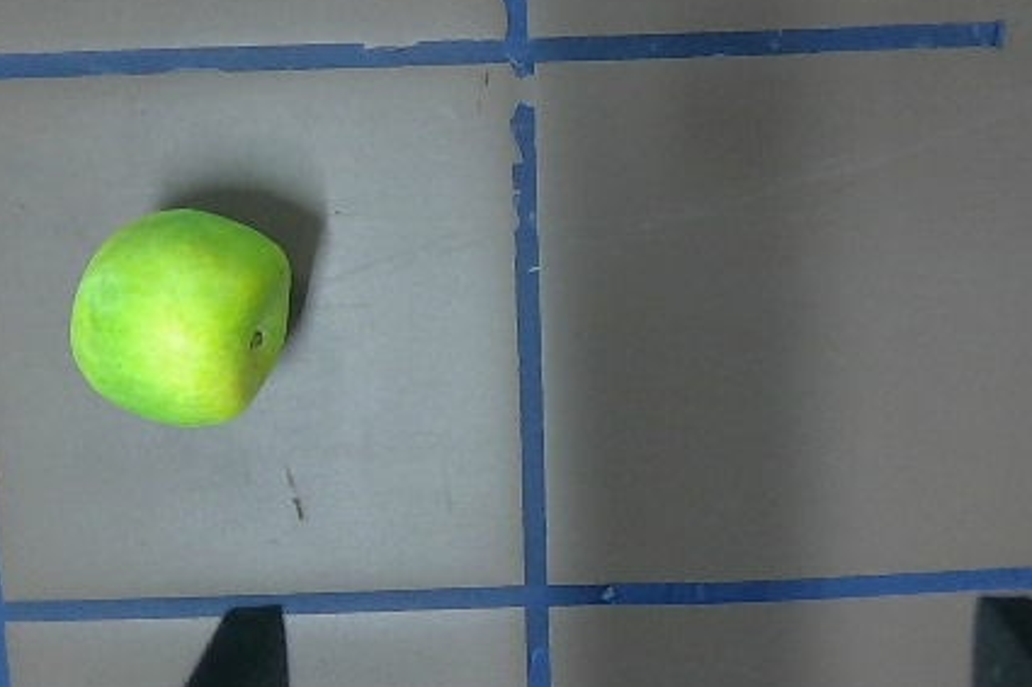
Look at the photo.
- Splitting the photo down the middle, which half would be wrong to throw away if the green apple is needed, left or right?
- left
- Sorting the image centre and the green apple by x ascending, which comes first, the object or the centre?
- the object
